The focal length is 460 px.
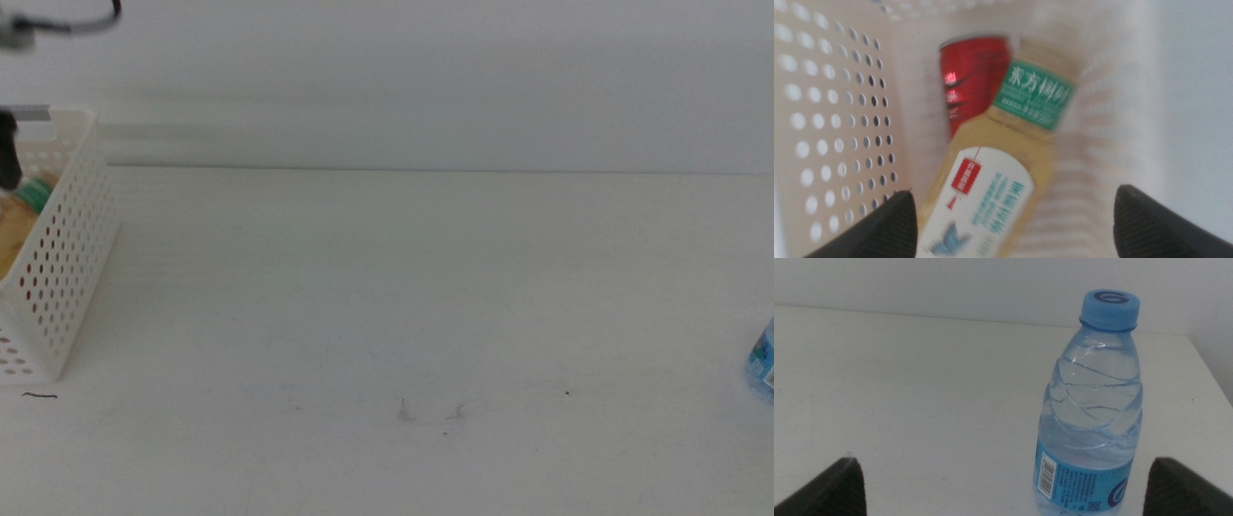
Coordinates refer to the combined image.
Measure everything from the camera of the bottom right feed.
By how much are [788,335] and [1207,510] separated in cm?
54.1

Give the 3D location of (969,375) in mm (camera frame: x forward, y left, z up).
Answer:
(497, 37, 13)

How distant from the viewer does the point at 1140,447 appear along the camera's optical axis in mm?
406

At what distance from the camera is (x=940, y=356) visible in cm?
52.9

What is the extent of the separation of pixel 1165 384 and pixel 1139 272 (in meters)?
0.158

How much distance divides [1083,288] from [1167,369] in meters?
0.150

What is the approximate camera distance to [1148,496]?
0.120 metres

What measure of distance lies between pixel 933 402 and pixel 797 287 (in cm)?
32.3

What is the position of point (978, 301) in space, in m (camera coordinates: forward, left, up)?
(0.619, 0.034, 0.117)

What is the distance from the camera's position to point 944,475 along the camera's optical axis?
0.359m

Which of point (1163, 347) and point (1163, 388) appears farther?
point (1163, 347)

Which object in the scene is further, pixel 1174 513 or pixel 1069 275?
pixel 1069 275

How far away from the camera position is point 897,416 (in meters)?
0.421

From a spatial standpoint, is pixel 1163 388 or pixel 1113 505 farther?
pixel 1163 388

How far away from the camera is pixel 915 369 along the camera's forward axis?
1.631ft

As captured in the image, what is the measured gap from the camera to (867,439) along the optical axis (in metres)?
0.389

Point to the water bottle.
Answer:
(1093, 410)

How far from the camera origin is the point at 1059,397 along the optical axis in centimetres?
27.6
